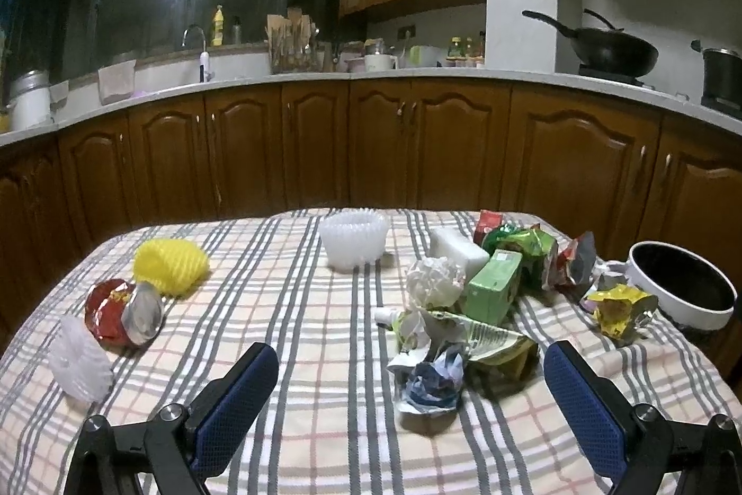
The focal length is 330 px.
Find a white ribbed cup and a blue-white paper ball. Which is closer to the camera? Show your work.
White ribbed cup: pixel (353, 236), depth ≈ 36.1 cm
Blue-white paper ball: pixel (435, 382), depth ≈ 20.4 cm
Depths: 20.4 < 36.1
Closer to the camera: blue-white paper ball
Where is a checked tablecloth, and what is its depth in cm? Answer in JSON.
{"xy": [339, 474], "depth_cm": 16.3}
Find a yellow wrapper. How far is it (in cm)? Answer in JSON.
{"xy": [619, 312], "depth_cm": 26.0}
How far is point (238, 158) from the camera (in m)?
1.24
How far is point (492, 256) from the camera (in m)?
0.36
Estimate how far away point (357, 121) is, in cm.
146.9
